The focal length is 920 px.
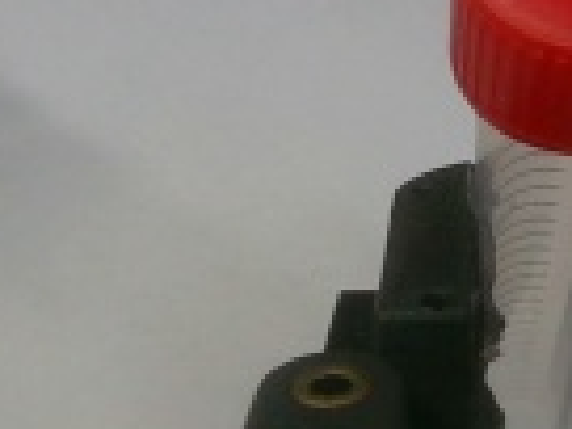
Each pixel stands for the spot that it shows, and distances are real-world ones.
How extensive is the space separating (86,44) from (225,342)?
149mm

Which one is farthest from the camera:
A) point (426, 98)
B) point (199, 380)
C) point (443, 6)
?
point (443, 6)

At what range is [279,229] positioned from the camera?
0.949ft

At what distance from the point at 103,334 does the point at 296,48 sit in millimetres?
132

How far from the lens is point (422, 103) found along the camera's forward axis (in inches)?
12.54

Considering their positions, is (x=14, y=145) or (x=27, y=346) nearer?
(x=27, y=346)

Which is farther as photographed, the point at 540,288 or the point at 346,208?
the point at 346,208

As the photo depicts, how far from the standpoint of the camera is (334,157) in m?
0.307

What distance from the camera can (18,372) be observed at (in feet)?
0.880

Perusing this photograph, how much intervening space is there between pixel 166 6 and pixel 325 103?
87mm

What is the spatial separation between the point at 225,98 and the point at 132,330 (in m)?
0.097

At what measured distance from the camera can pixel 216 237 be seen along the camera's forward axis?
0.954 feet

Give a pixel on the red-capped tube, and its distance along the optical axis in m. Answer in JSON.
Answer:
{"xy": [557, 216], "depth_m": 0.071}

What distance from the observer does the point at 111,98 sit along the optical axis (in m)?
0.338

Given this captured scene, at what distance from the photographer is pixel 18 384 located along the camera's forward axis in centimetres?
26.5

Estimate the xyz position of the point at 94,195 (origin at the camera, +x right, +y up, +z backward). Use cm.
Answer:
(-5.9, 0.6, -30.9)

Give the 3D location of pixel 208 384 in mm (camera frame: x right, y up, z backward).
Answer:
(-20, -46, -257)

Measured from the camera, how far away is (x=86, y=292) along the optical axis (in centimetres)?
28.3
